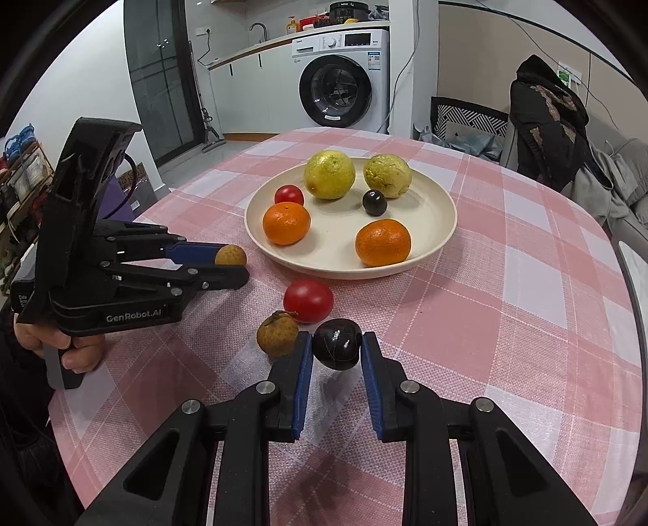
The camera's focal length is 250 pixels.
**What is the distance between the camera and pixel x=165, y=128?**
153.2 cm

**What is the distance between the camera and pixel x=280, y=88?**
133.9 cm

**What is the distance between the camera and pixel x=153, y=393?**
12.7 cm

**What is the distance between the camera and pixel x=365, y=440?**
11.2 cm

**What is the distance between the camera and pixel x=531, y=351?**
13.2 cm

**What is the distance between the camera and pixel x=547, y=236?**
21.5 cm

